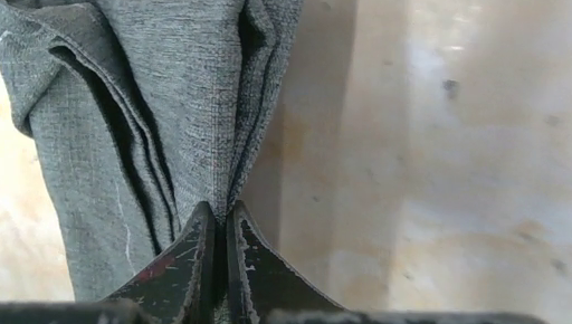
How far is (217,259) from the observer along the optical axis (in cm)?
10.7

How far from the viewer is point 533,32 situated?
4.93 inches

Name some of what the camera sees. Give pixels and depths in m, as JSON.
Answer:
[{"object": "napkin", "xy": [143, 73], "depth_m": 0.160}]

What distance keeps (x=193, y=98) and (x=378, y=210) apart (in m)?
0.070

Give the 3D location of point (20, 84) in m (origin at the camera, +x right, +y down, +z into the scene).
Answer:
(-0.116, -0.034, 0.200)

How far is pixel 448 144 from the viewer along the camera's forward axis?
0.474ft

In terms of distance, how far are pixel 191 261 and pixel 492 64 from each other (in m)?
0.094

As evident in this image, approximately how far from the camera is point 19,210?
0.940ft

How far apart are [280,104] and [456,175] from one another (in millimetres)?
61

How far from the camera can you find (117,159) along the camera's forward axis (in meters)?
0.185

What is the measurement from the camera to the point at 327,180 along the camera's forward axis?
168mm

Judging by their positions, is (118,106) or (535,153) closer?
(535,153)

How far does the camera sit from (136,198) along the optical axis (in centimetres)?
18.8

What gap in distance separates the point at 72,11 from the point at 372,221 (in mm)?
129

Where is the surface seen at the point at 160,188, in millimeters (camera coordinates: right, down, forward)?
(-48, 10, 179)

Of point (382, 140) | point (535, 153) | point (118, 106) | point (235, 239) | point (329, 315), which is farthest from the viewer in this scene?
point (118, 106)

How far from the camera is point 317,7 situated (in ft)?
0.492

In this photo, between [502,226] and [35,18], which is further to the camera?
[35,18]
